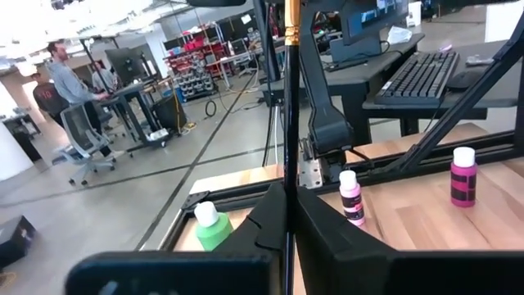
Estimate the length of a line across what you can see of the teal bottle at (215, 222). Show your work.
Real size ≈ 4.5 cm
Edges: (197, 230), (228, 217)
Size in pixels = √((228 - 197)² + (230 - 217)²) = 34 px
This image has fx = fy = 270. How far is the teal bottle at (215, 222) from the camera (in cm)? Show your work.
Depth = focal length × real size / size in pixels = 270 × 4.5 / 34 = 35.7 cm
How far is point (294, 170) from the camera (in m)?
0.101
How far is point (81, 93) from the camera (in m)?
3.355
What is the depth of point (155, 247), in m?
1.908
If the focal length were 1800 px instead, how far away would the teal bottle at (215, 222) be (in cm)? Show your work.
Depth = focal length × real size / size in pixels = 1800 × 4.5 / 34 = 238.2 cm
